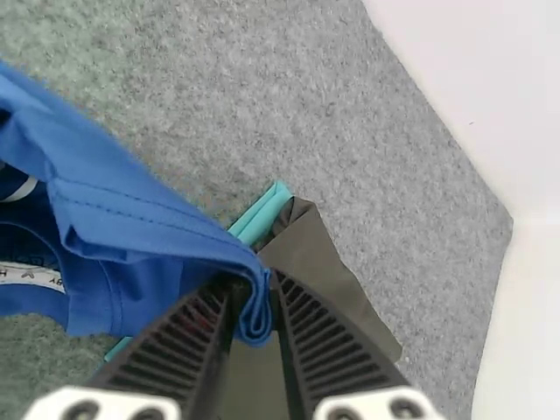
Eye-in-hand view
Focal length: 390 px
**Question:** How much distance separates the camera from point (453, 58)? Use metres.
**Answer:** 0.425

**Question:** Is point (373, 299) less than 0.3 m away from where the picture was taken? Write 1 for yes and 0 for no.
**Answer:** 0

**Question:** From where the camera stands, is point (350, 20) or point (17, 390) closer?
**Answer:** point (17, 390)

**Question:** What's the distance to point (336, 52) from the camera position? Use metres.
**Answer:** 0.380

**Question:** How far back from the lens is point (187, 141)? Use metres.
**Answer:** 0.277

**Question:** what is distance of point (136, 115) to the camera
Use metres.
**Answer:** 0.257

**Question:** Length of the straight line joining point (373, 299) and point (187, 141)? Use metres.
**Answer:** 0.231

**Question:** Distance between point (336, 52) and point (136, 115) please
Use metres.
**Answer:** 0.210

